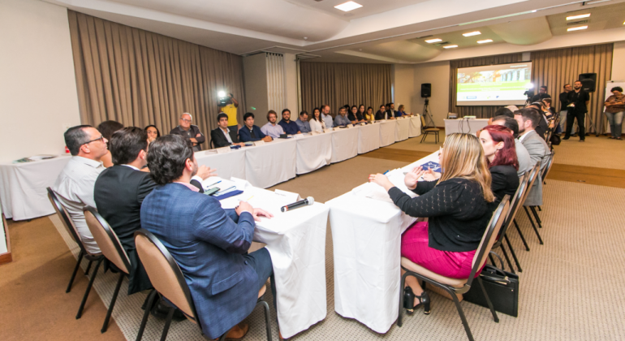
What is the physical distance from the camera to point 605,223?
298cm

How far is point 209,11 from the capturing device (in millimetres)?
4297

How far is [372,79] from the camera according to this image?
1084cm

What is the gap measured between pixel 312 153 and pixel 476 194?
3.90 metres

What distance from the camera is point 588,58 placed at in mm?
8766

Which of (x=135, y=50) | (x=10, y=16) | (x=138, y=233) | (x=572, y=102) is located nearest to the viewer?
(x=138, y=233)

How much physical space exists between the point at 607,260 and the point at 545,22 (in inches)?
245

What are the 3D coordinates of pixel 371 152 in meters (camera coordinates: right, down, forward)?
(1.30, -0.40, 7.10)

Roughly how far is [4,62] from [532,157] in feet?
17.5

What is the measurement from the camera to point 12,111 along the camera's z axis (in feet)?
11.6

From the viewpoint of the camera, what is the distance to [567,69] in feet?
29.8

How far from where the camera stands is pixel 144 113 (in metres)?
5.16

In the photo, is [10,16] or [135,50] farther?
[135,50]

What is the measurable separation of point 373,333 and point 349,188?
108 inches

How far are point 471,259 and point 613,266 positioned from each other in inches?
62.2

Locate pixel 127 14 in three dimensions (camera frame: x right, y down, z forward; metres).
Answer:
(-2.29, -1.94, 3.98)

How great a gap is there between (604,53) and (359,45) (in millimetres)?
6946

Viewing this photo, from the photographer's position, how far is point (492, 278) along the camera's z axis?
1744 millimetres

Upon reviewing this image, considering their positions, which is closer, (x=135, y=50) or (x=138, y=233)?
(x=138, y=233)

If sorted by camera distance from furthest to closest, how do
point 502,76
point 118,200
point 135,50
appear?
point 502,76
point 135,50
point 118,200

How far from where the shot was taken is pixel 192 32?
16.6 ft

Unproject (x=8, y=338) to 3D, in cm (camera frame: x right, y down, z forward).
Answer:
(-162, 89, 171)
